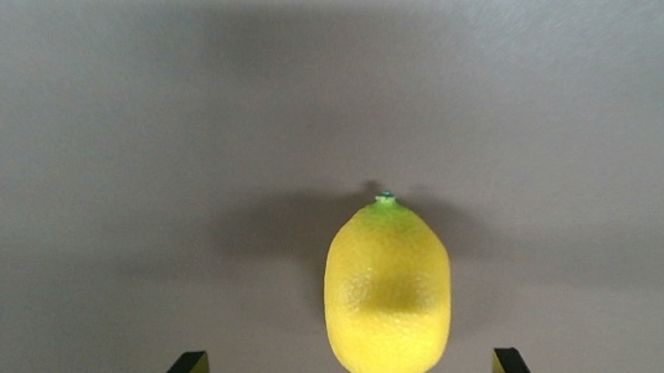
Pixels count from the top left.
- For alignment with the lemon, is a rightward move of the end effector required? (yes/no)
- yes
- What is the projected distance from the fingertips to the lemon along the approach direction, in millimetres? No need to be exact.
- Roughly 38 millimeters.
